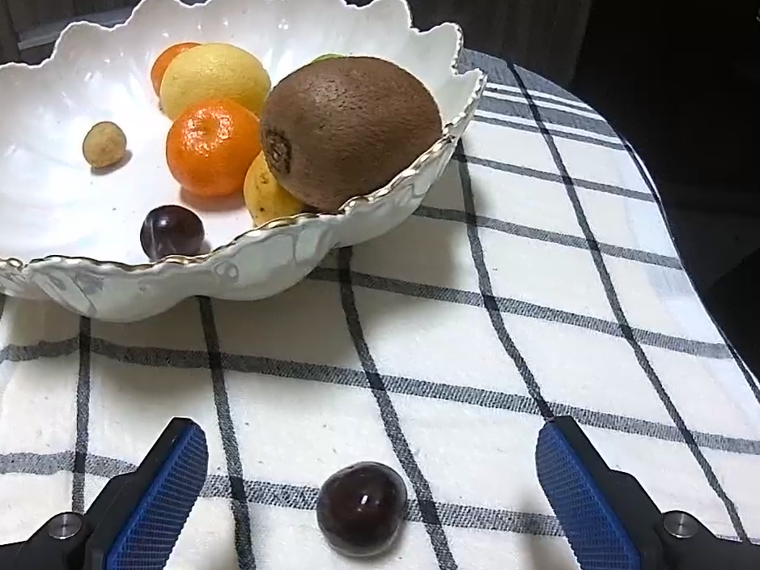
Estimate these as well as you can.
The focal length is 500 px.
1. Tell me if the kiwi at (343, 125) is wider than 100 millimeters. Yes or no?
no
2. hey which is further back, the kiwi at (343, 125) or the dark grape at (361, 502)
the kiwi
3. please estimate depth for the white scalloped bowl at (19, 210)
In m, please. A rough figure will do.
approx. 0.21 meters
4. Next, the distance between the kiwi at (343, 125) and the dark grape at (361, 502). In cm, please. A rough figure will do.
approx. 11 centimeters
